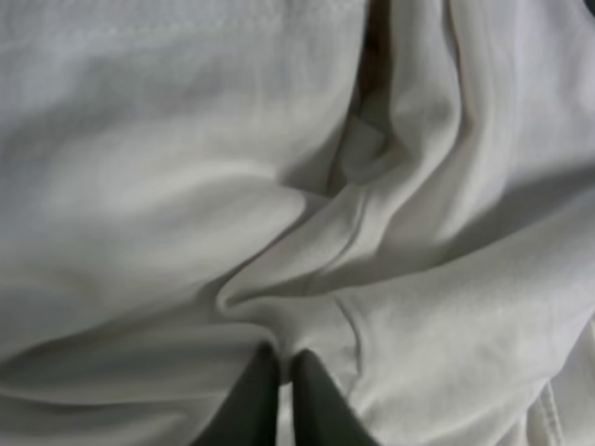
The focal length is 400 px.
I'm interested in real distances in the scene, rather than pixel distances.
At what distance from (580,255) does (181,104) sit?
4.65 inches

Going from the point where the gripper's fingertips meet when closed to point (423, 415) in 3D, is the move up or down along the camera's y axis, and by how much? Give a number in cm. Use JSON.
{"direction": "down", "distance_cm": 2.1}

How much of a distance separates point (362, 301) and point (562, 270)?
0.198ft

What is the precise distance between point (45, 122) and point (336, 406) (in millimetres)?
80

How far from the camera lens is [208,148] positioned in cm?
9.5

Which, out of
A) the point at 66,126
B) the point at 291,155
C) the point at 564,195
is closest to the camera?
the point at 66,126

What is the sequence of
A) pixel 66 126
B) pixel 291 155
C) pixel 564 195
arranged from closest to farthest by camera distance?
pixel 66 126 < pixel 291 155 < pixel 564 195

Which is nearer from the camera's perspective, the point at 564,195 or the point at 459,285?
the point at 459,285

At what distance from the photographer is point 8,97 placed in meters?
0.079

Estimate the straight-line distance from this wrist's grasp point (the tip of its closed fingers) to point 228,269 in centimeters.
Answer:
2.8

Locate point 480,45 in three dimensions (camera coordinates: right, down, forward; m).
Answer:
(0.049, -0.047, 0.108)

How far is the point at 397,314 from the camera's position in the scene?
0.107 meters

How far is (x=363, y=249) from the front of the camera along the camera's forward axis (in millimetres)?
112

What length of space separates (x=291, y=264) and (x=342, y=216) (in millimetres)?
19

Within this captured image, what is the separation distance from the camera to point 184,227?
0.096 meters

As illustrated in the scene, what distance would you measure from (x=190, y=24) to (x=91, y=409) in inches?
3.88

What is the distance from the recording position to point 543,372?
0.122m

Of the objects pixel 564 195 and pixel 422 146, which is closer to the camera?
pixel 422 146

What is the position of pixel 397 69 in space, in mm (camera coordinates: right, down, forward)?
(26, -40, 107)

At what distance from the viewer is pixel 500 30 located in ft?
0.360

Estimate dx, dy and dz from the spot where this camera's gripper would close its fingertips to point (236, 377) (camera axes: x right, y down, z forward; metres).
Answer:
(-0.012, 0.005, 0.007)

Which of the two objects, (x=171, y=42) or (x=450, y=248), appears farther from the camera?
(x=450, y=248)

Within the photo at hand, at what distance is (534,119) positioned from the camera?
0.128m

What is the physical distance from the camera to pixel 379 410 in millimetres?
113

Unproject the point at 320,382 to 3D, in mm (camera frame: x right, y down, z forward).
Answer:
(4, 29, 74)

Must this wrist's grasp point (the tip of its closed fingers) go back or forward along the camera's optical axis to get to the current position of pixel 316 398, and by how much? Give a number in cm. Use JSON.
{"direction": "back", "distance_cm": 2.7}

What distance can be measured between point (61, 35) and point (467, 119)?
102 mm
